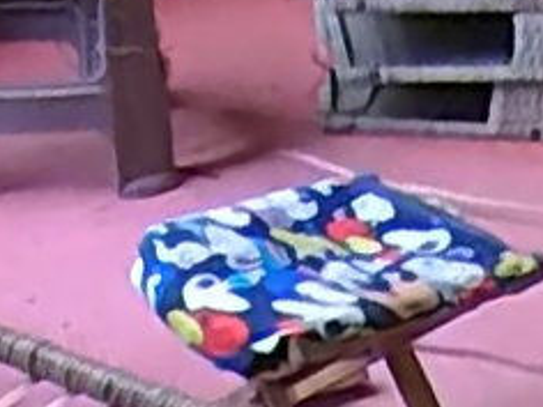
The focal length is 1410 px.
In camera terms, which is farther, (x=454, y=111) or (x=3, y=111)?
(x=454, y=111)

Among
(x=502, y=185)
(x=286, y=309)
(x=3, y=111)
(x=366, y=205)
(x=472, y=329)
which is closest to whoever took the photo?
(x=286, y=309)

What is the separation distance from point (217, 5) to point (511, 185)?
0.85 meters

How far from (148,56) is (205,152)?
1.369ft

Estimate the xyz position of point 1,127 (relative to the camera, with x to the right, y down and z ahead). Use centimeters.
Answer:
(-35.3, -10.0, 182.0)

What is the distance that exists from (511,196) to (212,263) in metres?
0.83

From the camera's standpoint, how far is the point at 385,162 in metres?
2.04

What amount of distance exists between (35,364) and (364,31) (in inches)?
56.91

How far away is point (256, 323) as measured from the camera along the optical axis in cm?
114.1

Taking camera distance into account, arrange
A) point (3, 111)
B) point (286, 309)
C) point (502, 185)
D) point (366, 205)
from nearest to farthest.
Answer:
point (286, 309) → point (366, 205) → point (3, 111) → point (502, 185)

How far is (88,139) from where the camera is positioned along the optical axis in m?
1.85

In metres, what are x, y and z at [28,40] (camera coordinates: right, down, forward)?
(-0.380, -0.258, 2.193)

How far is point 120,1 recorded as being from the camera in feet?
6.34

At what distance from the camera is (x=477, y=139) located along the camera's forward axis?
2127 mm

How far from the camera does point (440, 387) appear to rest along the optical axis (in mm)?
1429

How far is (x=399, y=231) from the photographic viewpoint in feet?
4.29

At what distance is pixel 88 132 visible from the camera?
72.66 inches

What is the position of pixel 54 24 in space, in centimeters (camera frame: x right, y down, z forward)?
(-33.5, -27.9, 216.3)

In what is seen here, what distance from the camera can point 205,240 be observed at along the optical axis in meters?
1.23

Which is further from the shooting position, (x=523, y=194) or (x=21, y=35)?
(x=21, y=35)

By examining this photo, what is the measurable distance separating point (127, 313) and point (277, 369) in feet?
1.71

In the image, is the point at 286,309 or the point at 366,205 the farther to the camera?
the point at 366,205

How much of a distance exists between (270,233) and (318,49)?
1.04 metres
